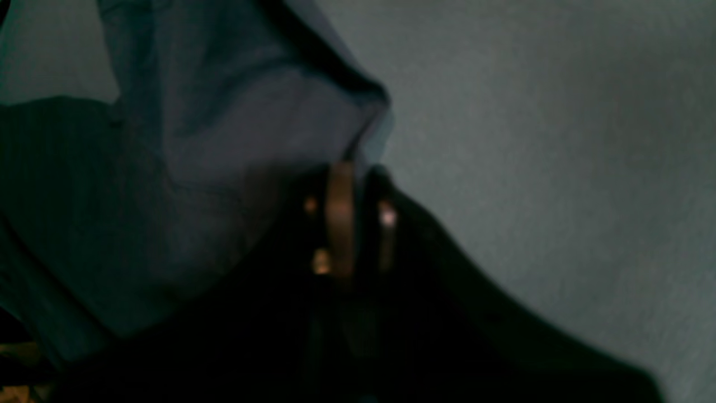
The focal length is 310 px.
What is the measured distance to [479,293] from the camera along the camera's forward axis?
62mm

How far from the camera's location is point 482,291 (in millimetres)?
62

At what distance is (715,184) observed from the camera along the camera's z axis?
75 millimetres
